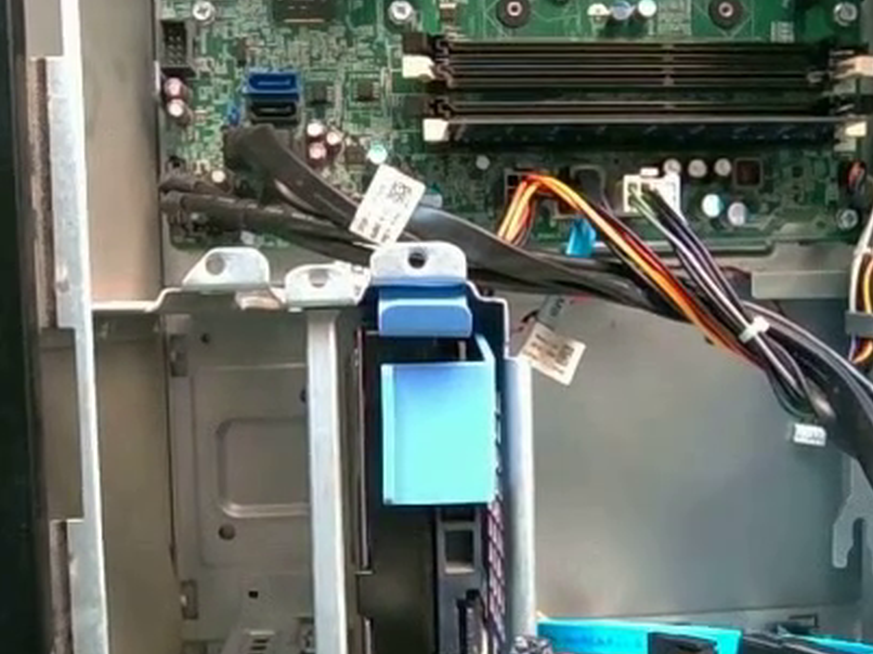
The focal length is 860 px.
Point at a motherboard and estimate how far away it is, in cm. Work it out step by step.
Position in the image: (462, 7)
Edges: (159, 40), (861, 40)
Apparent size = 861 − 159 = 702 px
True size ≈ 24.3 cm
Distance = focal length × true size ÷ apparent size = 860 × 24.3 ÷ 702 = 29.8 cm
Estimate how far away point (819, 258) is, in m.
0.32
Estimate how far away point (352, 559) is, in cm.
16.4
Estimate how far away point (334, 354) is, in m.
0.16
